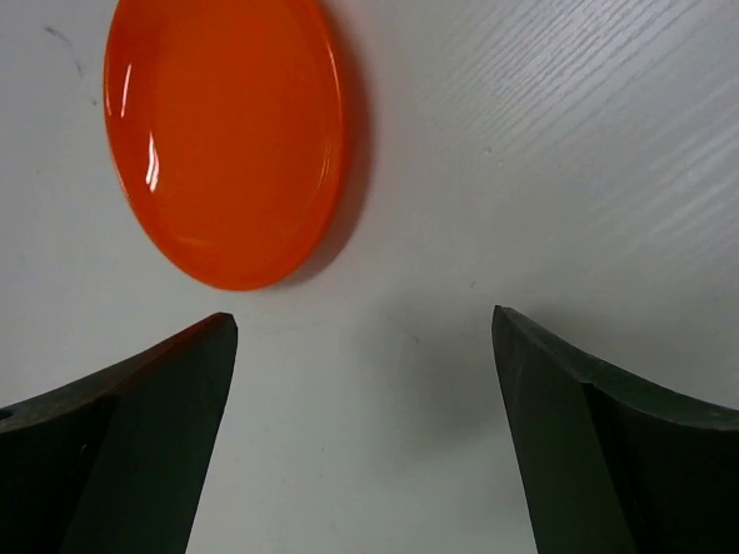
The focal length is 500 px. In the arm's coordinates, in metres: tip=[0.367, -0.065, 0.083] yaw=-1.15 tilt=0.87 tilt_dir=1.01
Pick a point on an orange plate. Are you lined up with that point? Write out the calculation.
Orange plate: at (224, 96)
Going straight down, the gripper lands at: (443, 284)
Error right in the image ≈ -0.105 m
Error up in the image ≈ 0.078 m
Image right, in the arm's axes = (cos(yaw), sin(yaw)) = (cos(-1.15), sin(-1.15)) = (0.408, -0.913)
Image up, in the arm's axes = (-sin(yaw), cos(yaw)) = (0.913, 0.408)
Move = error right * image right + error up * image up = -0.105 * (0.408, -0.913) + 0.078 * (0.913, 0.408) = (0.028, 0.128) m
Target = tip + move = (0.367, -0.065) + (0.028, 0.128) = (0.395, 0.063) m
Length of the move = sqrt(0.028^2 + 0.128^2) = 0.131 m
Lined up (within 0.02 m)? 0.131 >= 0.02, so no
